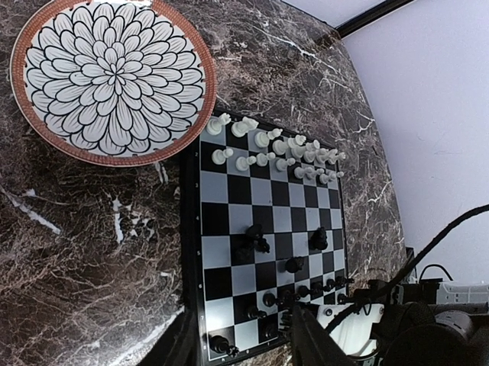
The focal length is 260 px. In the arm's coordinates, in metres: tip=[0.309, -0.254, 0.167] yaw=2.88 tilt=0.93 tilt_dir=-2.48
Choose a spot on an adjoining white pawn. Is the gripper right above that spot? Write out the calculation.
Adjoining white pawn: at (219, 155)
Going straight down, the gripper lands at: (133, 283)
Error right in the picture: about 0.074 m
Error up in the picture: about 0.127 m
Picture right, in the arm's axes = (cos(yaw), sin(yaw)) = (cos(2.88), sin(2.88)) = (-0.966, 0.259)
Picture up, in the arm's axes = (-sin(yaw), cos(yaw)) = (-0.259, -0.966)
Move = error right * picture right + error up * picture up = 0.074 * (-0.966, 0.259) + 0.127 * (-0.259, -0.966) = (-0.104, -0.104) m
Target = tip + move = (0.309, -0.254) + (-0.104, -0.104) = (0.205, -0.358) m
Length of the move = sqrt((-0.104)^2 + (-0.104)^2) = 0.147 m
Lined up (within 0.02 m)? 0.147 >= 0.02, so no
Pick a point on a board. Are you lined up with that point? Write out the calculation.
Board: at (225, 200)
Going straight down, the gripper lands at: (133, 283)
Error right in the picture: about 0.087 m
Error up in the picture: about 0.084 m
Picture right, in the arm's axes = (cos(yaw), sin(yaw)) = (cos(2.88), sin(2.88)) = (-0.966, 0.259)
Picture up, in the arm's axes = (-sin(yaw), cos(yaw)) = (-0.259, -0.966)
Move = error right * picture right + error up * picture up = 0.087 * (-0.966, 0.259) + 0.084 * (-0.259, -0.966) = (-0.106, -0.059) m
Target = tip + move = (0.309, -0.254) + (-0.106, -0.059) = (0.203, -0.313) m
Length of the move = sqrt((-0.106)^2 + (-0.059)^2) = 0.121 m
Lined up (within 0.02 m)? 0.121 >= 0.02, so no
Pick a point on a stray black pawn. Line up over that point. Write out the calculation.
Stray black pawn: at (318, 240)
Going straight down, the gripper lands at: (133, 283)
Error right in the picture: about 0.231 m
Error up in the picture: about 0.044 m
Picture right, in the arm's axes = (cos(yaw), sin(yaw)) = (cos(2.88), sin(2.88)) = (-0.966, 0.259)
Picture up, in the arm's axes = (-sin(yaw), cos(yaw)) = (-0.259, -0.966)
Move = error right * picture right + error up * picture up = 0.231 * (-0.966, 0.259) + 0.044 * (-0.259, -0.966) = (-0.235, 0.017) m
Target = tip + move = (0.309, -0.254) + (-0.235, 0.017) = (0.074, -0.237) m
Length of the move = sqrt((-0.235)^2 + 0.017^2) = 0.236 m
Lined up before moving (within 0.02 m)? 0.236 >= 0.02, so no
